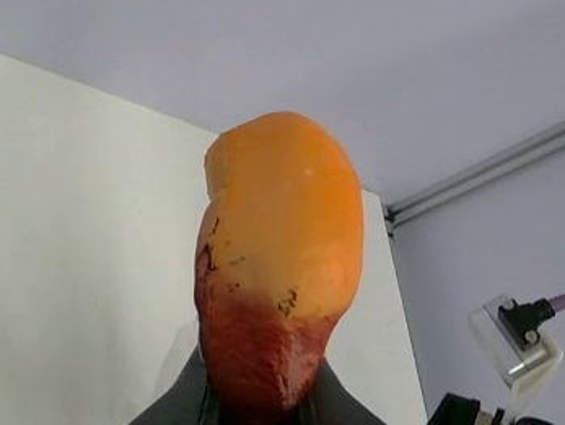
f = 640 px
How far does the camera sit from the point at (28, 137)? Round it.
59 centimeters.
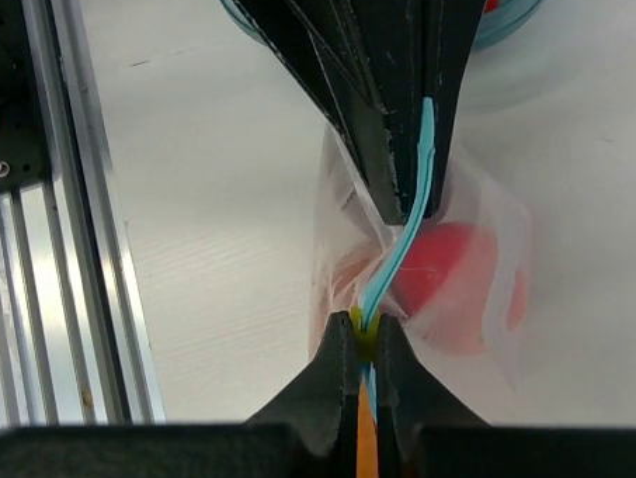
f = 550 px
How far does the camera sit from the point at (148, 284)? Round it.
46 centimeters.
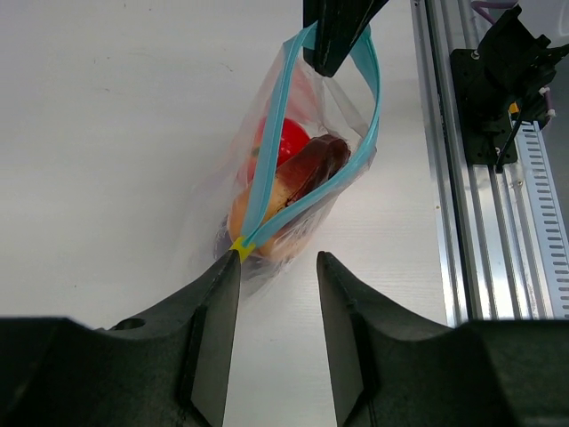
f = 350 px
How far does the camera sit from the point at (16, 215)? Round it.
46 centimeters.
